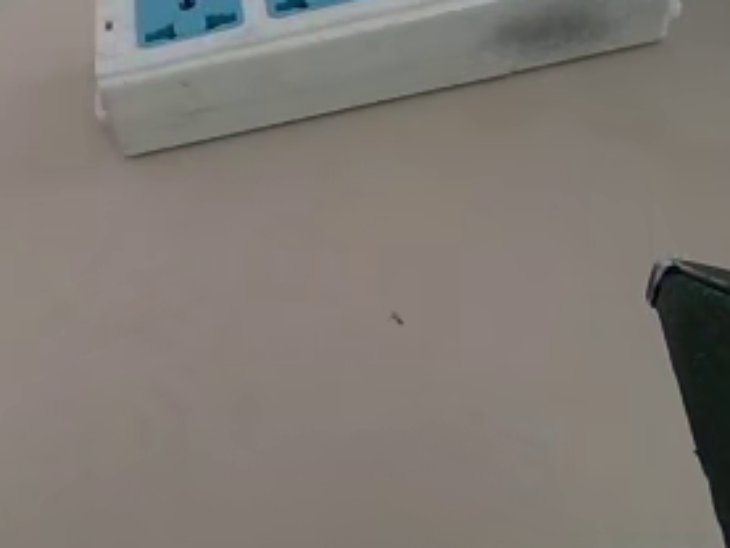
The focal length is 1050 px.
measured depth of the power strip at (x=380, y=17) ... 308 mm
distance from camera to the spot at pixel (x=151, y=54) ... 306 mm
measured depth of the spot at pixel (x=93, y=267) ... 295 mm
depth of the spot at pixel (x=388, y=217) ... 296 mm
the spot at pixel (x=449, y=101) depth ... 321 mm
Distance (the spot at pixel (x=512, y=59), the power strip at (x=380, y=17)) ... 43 mm
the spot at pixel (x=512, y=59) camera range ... 322 mm
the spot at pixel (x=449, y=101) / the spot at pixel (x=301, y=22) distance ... 51 mm
